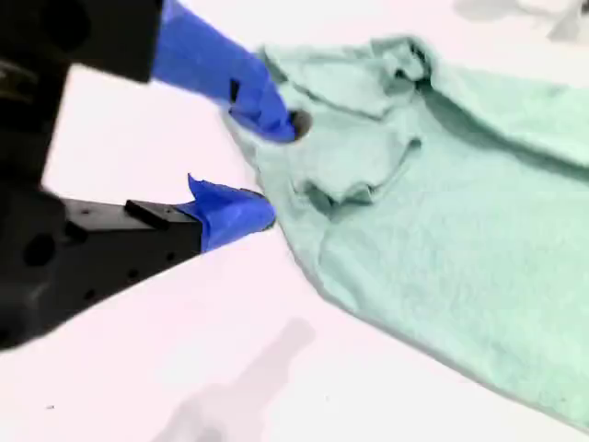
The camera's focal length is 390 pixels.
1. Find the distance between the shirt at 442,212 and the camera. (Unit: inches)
~6.7 in.
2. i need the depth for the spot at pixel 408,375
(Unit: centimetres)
~14.5 cm.
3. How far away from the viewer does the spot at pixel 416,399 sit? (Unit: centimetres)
~14.0 cm.
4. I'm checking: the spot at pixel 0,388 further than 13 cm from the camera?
Yes.
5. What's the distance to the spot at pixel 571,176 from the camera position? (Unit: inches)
~6.6 in.
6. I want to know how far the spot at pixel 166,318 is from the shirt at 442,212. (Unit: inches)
~5.4 in.
